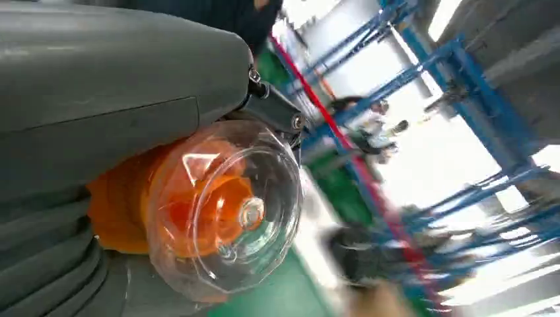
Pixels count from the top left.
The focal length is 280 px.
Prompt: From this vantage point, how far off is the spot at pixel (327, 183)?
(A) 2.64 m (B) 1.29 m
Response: (A)

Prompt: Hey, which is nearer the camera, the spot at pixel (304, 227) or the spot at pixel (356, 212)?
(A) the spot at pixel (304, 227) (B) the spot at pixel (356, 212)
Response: (A)

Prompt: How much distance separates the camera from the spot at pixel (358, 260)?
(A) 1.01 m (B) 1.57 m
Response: (A)

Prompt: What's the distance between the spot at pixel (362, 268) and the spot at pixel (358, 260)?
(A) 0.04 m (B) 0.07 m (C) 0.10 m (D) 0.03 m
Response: (D)

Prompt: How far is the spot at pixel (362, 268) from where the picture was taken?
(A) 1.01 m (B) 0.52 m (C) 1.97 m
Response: (A)

